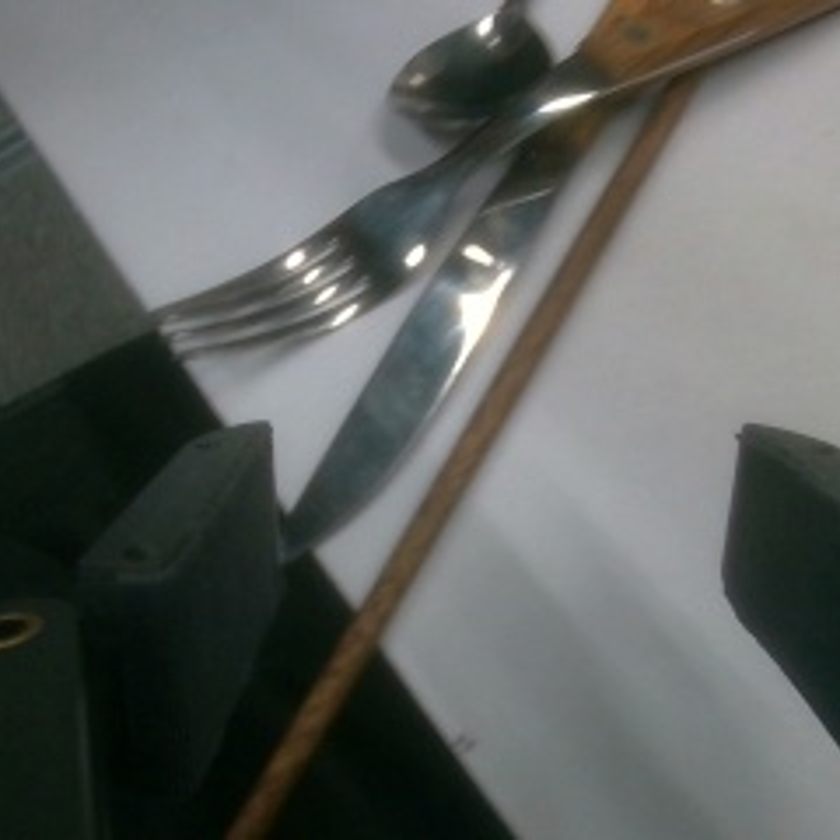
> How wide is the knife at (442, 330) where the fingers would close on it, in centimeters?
1.5
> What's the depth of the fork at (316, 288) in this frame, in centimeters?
16.2
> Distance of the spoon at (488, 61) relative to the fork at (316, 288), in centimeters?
6.7
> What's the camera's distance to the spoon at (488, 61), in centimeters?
17.3
